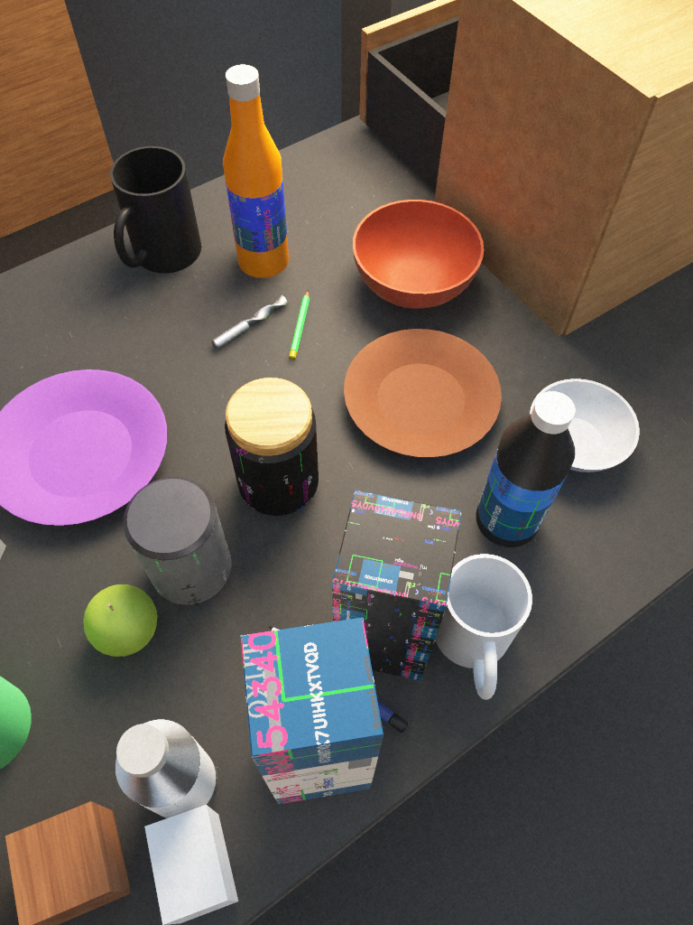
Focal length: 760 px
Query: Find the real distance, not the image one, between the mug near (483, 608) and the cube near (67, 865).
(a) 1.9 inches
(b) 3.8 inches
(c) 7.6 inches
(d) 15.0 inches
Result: d
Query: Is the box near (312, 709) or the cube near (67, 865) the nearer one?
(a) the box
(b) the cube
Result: a
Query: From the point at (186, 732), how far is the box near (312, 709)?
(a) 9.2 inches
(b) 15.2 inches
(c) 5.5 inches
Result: c
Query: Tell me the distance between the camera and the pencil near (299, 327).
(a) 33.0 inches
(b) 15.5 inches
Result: a
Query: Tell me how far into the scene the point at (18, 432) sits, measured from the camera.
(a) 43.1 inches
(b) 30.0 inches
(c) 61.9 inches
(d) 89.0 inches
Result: b
